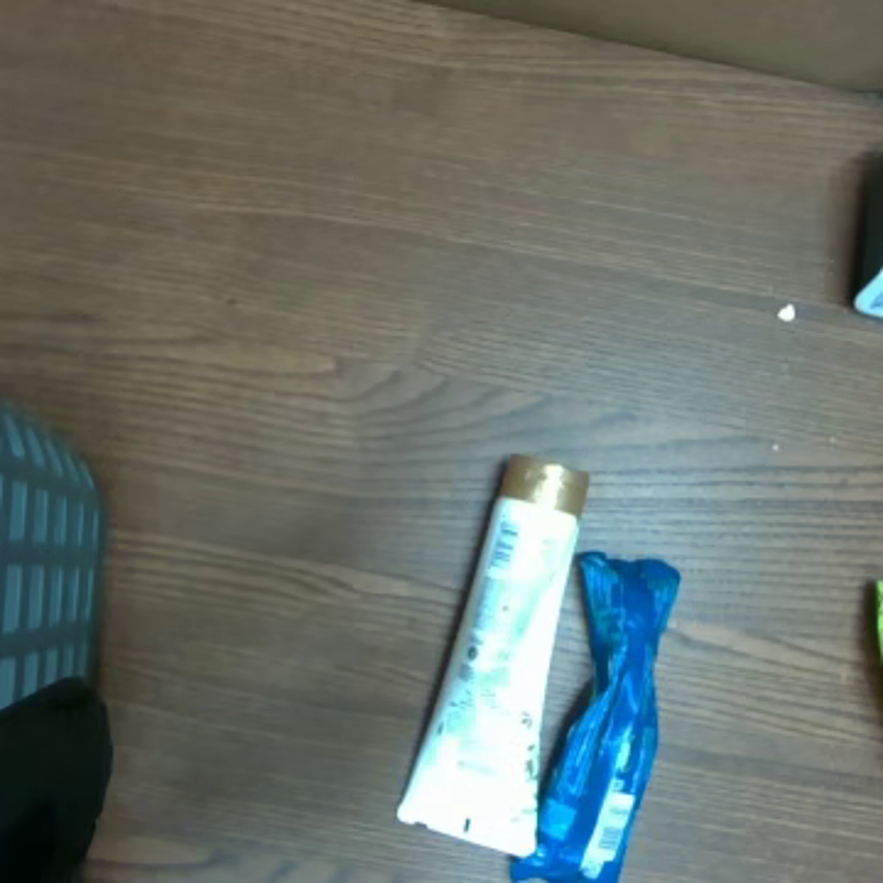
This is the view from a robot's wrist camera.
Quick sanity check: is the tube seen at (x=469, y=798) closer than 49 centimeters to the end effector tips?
yes
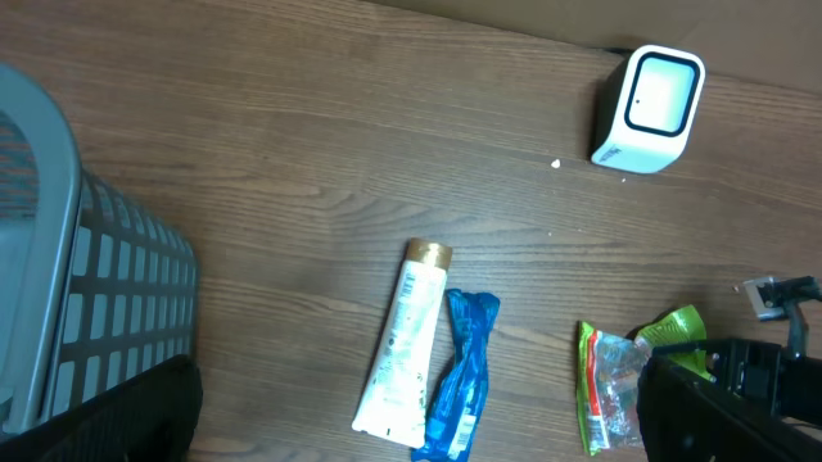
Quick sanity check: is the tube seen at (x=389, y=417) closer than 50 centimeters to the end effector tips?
yes
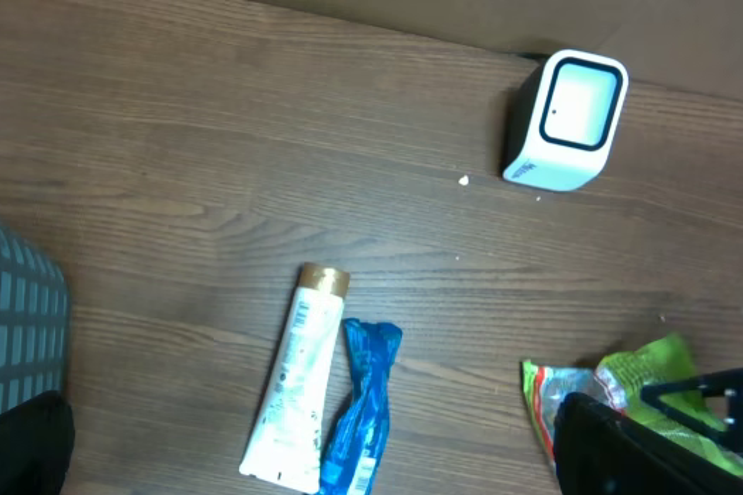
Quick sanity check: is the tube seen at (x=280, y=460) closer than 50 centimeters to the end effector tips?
yes
